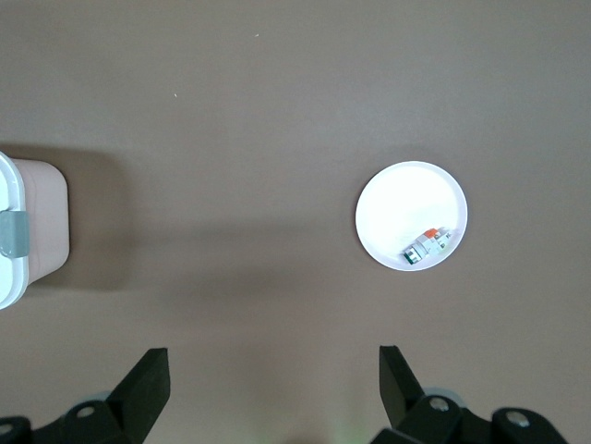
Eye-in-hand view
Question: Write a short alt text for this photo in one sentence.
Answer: A robot gripper hovers over a grey-brown surface with a small toy-like vehicle on a white plate and a clip-lidded container at the left edge.

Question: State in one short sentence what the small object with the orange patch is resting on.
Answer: It is resting on the round white plate.

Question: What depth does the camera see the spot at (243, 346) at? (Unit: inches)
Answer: Close to 26.1 inches.

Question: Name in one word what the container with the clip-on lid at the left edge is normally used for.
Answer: Storage

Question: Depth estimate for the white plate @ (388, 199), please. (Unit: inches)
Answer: The camera is 23.7 inches from the white plate @ (388, 199).

